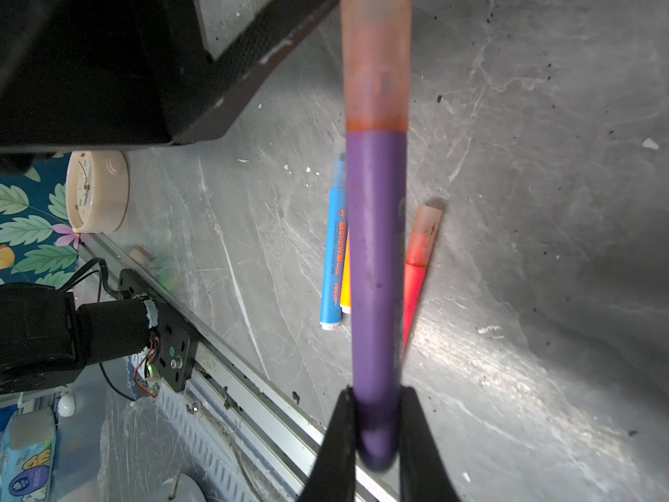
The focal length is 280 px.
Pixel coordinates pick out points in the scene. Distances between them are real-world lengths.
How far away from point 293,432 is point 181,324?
7.17 inches

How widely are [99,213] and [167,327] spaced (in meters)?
0.218

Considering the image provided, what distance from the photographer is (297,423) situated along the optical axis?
0.248 metres

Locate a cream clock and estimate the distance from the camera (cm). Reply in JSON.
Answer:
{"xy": [96, 191], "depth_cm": 44.7}

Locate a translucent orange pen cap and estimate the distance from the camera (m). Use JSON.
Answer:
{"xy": [376, 65], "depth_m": 0.056}

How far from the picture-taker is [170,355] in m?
0.362

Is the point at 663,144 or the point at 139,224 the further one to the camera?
the point at 139,224

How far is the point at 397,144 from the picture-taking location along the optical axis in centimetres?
6.1

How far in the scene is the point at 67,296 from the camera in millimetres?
333

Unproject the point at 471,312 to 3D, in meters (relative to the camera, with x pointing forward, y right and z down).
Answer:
(0.159, 0.082, 0.034)

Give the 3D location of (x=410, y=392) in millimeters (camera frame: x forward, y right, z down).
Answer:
(88, 25, 41)

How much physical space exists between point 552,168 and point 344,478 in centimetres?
15.8

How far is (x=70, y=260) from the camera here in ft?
1.974

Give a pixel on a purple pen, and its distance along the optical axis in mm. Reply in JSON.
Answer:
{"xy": [376, 260], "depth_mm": 67}

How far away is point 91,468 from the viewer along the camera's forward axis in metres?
0.523

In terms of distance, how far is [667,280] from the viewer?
0.347ft

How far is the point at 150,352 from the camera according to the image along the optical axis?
1.253 feet

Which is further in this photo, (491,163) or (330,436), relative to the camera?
(491,163)

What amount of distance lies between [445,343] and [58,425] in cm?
79.0

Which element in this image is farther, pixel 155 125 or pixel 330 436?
pixel 155 125
